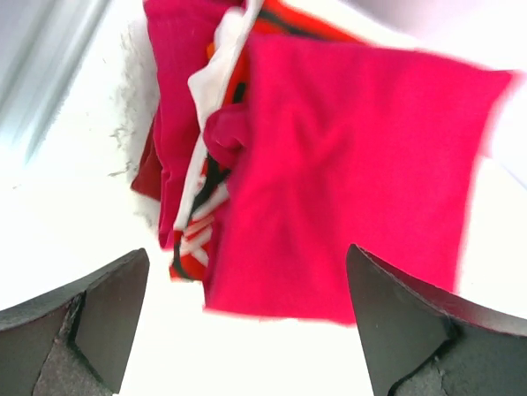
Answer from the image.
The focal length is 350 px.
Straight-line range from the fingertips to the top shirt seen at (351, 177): 9.7 cm.
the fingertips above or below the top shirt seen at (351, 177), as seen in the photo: Below.
